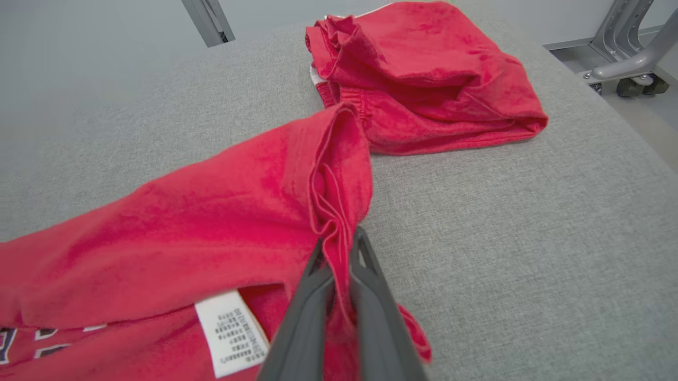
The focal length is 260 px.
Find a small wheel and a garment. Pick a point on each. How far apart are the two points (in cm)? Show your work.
Small wheel: at (629, 89), depth ~ 64.7 cm
Garment: at (408, 62), depth ~ 16.5 cm
Difference in the image plane ~ 75.9 cm
Depth difference = 64.7 - 16.5 = 48.2 cm
Distance = sqrt(difference in the image plane**2 + depth difference**2) = sqrt(75.9**2 + 48.2**2) = 89.9 cm
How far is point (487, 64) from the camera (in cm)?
16.0
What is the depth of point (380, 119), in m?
0.168
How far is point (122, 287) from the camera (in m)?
0.124
